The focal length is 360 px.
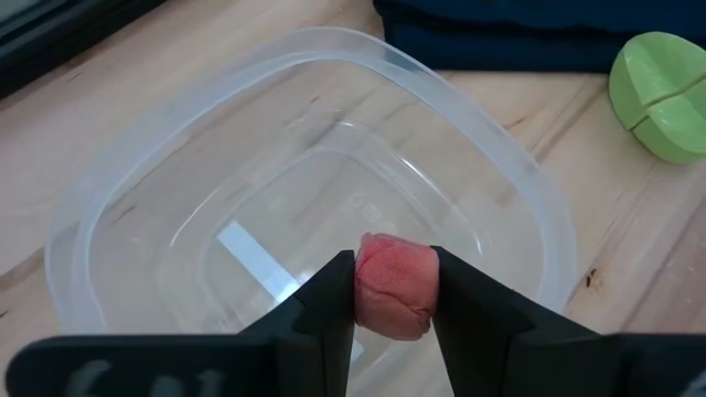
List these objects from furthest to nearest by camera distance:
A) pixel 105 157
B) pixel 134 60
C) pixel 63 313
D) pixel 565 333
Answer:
pixel 134 60 → pixel 105 157 → pixel 63 313 → pixel 565 333

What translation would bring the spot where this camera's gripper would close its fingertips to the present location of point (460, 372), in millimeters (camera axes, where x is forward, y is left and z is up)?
(-30, -13, -19)

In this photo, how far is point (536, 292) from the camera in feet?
0.568

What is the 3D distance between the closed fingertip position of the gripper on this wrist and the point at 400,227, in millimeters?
71

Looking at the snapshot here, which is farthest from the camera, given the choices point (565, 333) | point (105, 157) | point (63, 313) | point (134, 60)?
point (134, 60)

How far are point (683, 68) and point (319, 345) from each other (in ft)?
0.761

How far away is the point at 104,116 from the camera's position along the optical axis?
203mm

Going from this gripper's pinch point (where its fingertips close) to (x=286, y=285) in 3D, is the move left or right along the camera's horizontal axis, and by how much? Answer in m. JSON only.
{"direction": "left", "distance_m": 0.043}

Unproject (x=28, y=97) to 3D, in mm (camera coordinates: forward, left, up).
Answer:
(206, 191, 61)

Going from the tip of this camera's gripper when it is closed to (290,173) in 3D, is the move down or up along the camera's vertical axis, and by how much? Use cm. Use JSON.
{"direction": "up", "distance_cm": 3.4}

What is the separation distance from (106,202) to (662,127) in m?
0.289

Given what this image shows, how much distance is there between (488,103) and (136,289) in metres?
0.214

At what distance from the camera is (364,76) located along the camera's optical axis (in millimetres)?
217

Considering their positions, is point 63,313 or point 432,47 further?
point 432,47

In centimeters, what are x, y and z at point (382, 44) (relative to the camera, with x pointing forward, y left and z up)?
(22.3, -1.6, 9.9)

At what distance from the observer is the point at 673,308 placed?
0.563 feet

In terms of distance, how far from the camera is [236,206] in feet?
0.595

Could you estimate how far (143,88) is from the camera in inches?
8.29

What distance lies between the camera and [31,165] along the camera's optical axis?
19.1 centimetres

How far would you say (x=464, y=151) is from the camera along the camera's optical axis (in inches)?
7.87

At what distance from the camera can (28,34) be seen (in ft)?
0.663

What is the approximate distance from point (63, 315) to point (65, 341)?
6.76 inches

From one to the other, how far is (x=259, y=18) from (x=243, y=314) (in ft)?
0.610

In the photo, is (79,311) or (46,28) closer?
(79,311)

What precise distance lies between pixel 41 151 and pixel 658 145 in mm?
336

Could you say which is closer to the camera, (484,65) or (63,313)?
(63,313)

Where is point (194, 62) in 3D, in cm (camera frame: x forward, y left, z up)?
(21.8, 10.0, 8.6)
